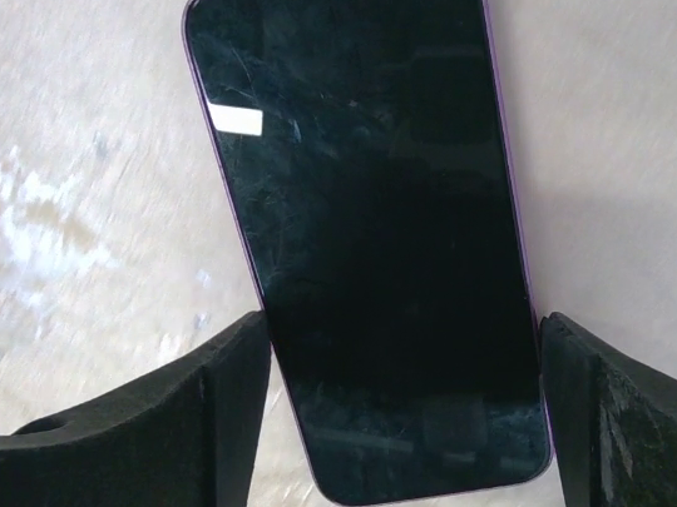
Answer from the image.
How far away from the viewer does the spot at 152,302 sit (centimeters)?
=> From the lens, the spot at 152,302 is about 16.3 cm away.
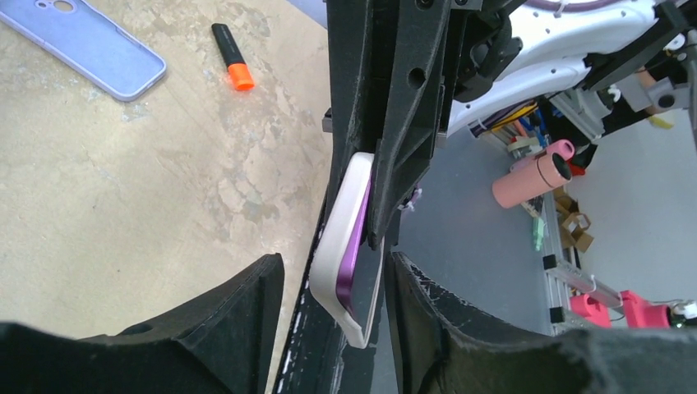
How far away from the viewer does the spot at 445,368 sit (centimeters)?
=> From the lens, the spot at 445,368 is about 6.1 cm away.
